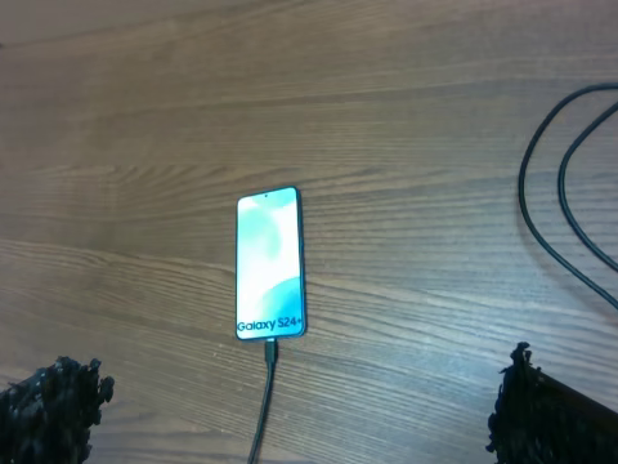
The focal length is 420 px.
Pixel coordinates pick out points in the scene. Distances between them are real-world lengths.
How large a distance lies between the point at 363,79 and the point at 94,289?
16.36 inches

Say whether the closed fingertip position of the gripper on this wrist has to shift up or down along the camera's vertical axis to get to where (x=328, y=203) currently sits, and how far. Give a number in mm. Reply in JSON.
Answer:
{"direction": "up", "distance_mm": 65}

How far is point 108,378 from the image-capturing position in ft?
1.522

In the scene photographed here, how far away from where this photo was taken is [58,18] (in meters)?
0.699

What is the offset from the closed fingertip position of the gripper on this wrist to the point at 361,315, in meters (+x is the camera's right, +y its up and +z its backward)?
(0.051, -0.043, -0.298)

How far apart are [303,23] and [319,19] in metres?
0.023

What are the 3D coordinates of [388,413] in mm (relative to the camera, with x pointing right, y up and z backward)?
(67, -154, -358)

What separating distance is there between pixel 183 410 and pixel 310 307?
170mm

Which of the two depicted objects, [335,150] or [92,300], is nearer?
[335,150]

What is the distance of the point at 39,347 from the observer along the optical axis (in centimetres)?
52.1

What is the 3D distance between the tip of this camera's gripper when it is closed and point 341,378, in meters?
0.304

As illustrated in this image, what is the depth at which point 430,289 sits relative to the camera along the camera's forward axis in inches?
14.88

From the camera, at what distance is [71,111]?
0.655 metres

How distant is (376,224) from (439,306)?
0.320 ft

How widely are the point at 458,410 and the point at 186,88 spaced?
20.09 inches

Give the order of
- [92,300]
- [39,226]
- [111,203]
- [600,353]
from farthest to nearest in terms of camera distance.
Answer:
[39,226], [111,203], [92,300], [600,353]

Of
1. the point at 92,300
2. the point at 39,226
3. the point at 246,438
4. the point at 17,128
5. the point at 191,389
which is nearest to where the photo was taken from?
the point at 246,438

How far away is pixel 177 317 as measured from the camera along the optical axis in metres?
0.463

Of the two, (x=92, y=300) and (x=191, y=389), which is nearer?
(x=191, y=389)

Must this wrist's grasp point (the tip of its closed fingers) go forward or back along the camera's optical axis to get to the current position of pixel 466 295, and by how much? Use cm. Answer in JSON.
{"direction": "forward", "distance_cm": 27.1}

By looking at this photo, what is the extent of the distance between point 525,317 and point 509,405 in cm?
28.7

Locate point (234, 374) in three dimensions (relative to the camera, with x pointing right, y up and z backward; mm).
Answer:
(-74, -143, -418)

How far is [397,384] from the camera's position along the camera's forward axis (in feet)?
1.190

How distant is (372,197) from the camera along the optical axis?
0.426m

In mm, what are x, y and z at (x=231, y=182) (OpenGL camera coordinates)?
(-93, 59, -496)

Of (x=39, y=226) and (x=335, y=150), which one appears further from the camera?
(x=39, y=226)

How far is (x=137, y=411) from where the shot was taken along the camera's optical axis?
0.443 meters
